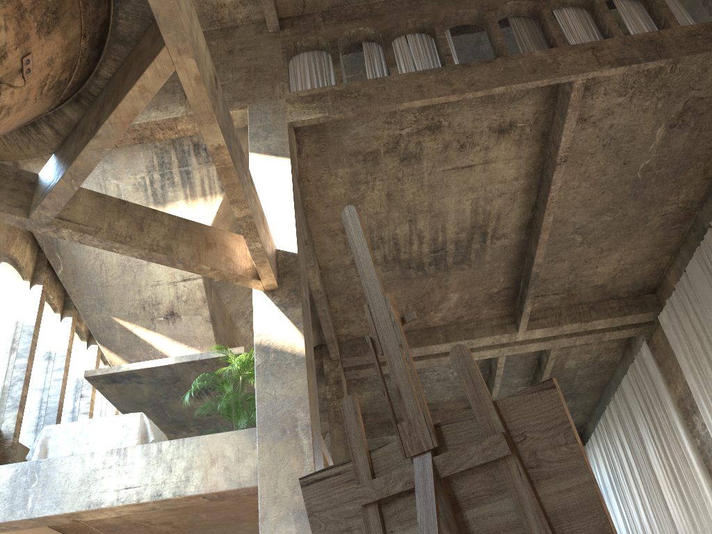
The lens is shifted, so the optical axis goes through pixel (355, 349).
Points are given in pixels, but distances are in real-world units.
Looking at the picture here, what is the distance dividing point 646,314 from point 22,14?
577 inches

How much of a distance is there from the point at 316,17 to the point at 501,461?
11117 millimetres

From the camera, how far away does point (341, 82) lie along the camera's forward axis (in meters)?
9.59

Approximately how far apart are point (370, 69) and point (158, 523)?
26.4ft

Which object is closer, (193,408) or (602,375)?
(193,408)

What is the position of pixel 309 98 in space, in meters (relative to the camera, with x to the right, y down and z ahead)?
(-0.73, -3.90, 9.48)

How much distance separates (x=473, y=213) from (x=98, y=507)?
8.77 metres

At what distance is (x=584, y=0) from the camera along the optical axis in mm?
10174

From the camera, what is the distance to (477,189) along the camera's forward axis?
1167cm

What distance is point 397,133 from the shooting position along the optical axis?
10.3m

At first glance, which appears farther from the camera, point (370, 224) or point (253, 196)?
point (370, 224)

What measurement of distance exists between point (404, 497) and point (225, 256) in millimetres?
6393

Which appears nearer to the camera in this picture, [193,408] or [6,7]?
[6,7]

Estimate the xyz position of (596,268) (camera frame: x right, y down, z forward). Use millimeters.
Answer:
(5620, -1893, 14296)

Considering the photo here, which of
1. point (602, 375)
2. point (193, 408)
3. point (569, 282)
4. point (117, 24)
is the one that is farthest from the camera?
point (602, 375)

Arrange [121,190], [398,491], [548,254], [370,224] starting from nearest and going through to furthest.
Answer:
1. [398,491]
2. [121,190]
3. [370,224]
4. [548,254]

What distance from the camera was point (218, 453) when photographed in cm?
704

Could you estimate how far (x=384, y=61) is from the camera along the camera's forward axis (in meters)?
10.3

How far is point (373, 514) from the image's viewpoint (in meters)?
1.41

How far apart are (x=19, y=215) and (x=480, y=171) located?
7890 millimetres

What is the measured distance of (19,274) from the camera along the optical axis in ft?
137

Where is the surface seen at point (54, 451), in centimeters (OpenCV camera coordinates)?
(-395, 134, 801)

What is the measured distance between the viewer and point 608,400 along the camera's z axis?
65.3 ft
